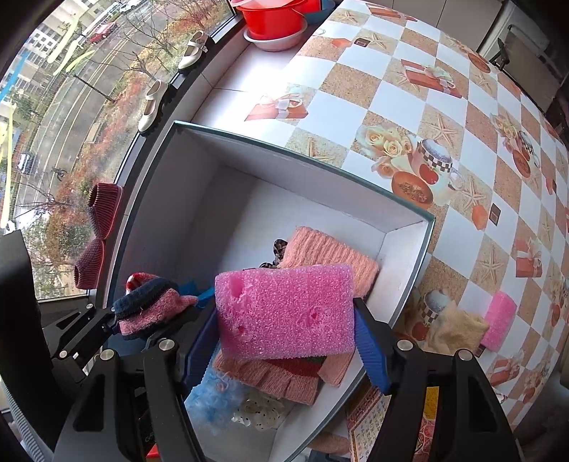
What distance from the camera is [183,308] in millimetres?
139

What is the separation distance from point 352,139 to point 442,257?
16.5 centimetres

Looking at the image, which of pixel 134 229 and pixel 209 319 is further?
pixel 134 229

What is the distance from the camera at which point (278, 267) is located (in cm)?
17.1

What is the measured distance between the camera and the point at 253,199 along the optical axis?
0.756 ft

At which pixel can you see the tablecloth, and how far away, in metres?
(409, 88), 0.216 metres

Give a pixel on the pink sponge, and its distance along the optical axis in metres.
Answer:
(284,314), 0.098 metres

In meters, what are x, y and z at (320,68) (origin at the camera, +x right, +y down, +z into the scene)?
(0.047, -0.221, 0.236)

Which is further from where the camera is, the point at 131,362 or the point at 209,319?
the point at 209,319

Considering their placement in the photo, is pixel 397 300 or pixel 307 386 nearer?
pixel 397 300

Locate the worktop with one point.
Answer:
(463,124)

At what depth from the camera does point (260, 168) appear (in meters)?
0.192

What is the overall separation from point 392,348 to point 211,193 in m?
0.228

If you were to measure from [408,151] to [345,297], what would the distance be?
0.202m

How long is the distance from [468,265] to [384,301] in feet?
0.511

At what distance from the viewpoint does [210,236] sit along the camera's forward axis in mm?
234

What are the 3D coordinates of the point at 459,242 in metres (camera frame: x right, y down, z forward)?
(0.199, 0.010, 0.194)

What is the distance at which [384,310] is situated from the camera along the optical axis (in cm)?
12.9

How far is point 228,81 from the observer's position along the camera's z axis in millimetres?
904

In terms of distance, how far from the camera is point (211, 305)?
101 millimetres
